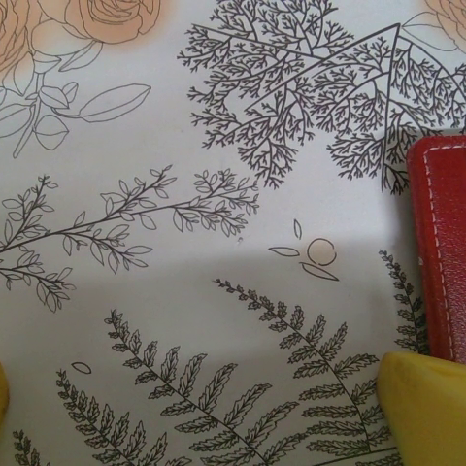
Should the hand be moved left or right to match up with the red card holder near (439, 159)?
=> right
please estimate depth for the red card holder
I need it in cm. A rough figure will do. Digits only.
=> 9
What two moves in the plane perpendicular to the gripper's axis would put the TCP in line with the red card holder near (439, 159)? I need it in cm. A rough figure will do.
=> 6 to the right, 5 up
